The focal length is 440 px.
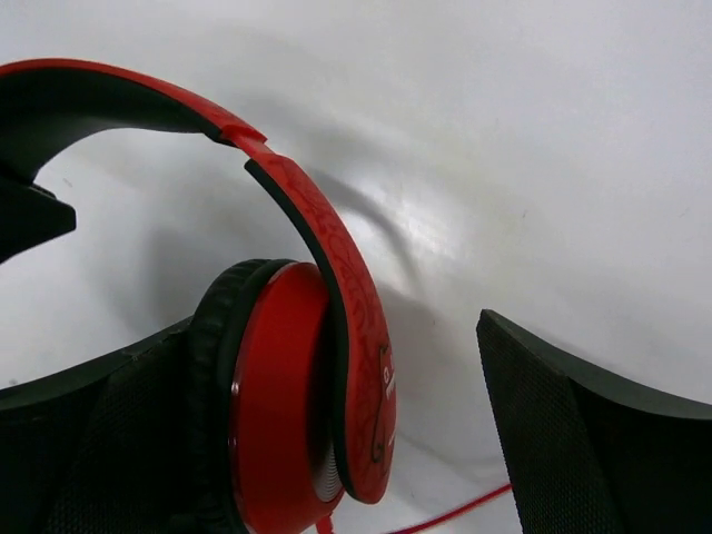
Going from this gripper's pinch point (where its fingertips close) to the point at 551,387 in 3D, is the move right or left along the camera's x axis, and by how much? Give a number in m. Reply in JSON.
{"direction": "right", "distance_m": 0.045}

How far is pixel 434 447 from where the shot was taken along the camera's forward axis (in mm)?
206

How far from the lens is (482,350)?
145mm

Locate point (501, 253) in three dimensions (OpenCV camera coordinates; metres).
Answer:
(0.062, -0.005, 0.200)

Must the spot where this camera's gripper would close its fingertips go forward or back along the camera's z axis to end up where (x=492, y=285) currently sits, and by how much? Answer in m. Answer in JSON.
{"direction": "forward", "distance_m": 0.052}

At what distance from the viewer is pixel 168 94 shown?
0.382 feet

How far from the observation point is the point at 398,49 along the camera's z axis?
21.4 centimetres

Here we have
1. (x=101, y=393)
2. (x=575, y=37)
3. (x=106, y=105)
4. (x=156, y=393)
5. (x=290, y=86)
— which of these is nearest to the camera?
(x=101, y=393)

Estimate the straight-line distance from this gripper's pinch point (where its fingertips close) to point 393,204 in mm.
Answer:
83

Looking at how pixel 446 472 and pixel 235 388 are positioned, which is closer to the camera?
pixel 235 388

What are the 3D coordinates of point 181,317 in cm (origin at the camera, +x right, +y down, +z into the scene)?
(-10.2, 3.0, 24.2)

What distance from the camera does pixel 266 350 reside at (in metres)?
0.108

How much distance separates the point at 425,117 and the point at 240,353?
0.495ft

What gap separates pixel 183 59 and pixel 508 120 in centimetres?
18.3

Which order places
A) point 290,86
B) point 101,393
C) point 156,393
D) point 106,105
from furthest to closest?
1. point 290,86
2. point 106,105
3. point 156,393
4. point 101,393

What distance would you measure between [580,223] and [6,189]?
0.747 feet

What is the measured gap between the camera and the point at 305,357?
0.365ft

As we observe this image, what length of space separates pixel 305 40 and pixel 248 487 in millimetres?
211

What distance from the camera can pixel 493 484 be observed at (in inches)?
7.83

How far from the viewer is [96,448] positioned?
0.266 feet

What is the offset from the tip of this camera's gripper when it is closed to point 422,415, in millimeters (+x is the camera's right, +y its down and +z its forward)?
(33, 53, 59)

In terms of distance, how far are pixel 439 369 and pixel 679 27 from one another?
181 millimetres

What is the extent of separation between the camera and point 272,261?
0.128 meters

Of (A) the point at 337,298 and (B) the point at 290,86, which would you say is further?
(B) the point at 290,86

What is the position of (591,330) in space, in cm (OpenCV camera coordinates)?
(9.9, 2.9, 19.0)

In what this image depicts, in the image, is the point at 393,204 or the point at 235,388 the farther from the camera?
the point at 393,204

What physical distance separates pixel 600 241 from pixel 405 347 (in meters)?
0.099
